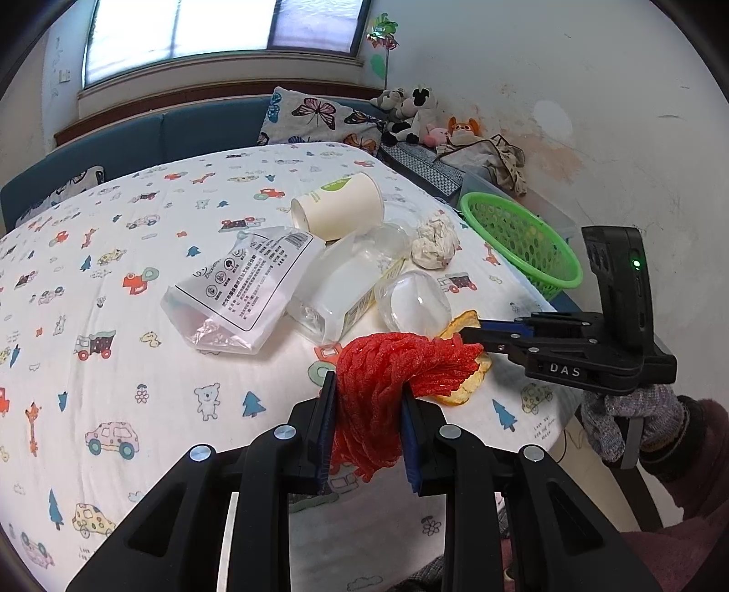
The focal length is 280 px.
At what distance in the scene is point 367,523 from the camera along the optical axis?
133mm

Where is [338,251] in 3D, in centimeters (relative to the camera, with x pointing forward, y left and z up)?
(27.8, 2.5, 5.9)

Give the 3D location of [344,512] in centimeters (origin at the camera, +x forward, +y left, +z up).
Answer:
(13.6, 1.2, -12.1)

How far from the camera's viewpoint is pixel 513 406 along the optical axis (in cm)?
20.6

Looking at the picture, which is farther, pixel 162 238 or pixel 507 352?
pixel 162 238

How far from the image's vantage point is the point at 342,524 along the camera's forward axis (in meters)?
0.130

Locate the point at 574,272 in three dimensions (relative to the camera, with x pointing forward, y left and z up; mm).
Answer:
(415, -396, 71)

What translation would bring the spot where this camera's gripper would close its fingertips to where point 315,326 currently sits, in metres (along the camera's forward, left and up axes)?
(0.094, 0.039, 0.021)

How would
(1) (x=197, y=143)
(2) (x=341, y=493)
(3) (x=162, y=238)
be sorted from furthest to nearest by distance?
(1) (x=197, y=143)
(3) (x=162, y=238)
(2) (x=341, y=493)

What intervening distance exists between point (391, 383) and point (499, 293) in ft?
0.843

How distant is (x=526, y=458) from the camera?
62 millimetres

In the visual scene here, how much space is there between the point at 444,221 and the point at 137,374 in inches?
12.87

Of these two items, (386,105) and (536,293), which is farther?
(386,105)

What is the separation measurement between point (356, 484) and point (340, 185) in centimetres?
26.6

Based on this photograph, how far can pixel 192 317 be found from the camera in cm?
15.4

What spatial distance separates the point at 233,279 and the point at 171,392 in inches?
3.70

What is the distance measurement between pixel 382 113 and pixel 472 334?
151.7 centimetres

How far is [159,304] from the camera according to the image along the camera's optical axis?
204 millimetres

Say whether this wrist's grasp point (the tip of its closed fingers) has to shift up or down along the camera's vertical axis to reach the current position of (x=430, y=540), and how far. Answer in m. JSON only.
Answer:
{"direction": "down", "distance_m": 0.111}

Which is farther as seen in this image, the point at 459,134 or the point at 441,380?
the point at 459,134

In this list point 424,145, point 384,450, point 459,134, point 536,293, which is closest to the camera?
point 384,450

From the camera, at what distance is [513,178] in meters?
0.926

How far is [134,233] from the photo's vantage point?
0.855 feet

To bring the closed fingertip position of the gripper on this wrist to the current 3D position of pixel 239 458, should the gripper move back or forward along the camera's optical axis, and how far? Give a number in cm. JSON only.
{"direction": "back", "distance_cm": 6.1}

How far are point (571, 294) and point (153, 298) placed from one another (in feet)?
4.109

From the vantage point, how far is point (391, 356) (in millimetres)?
114

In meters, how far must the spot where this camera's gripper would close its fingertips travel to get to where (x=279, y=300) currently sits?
0.082
